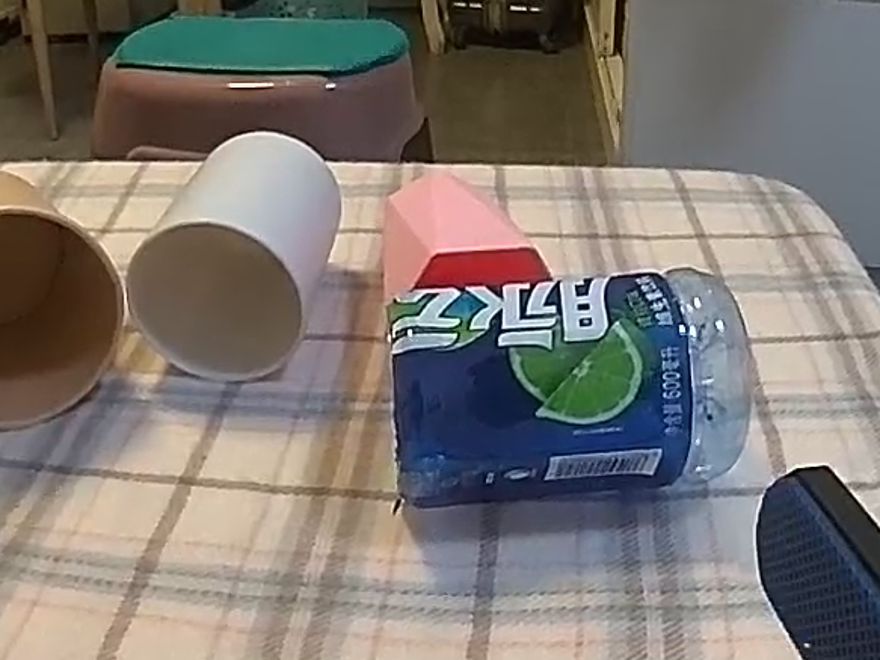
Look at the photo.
(1) To centre the white cup @ (x=221, y=281) in the shot, which way should the camera pan, right or left?
Solution: Left
(2) If the gripper were lined up over the brown paper cup @ (x=11, y=302) but meant to reach the white cup @ (x=221, y=281), which way should it shift in the image, left or right?
Solution: Right
(3) If you read the photo like a line of Hebrew text, does the brown paper cup @ (x=11, y=302) come after or before the middle?
Solution: After
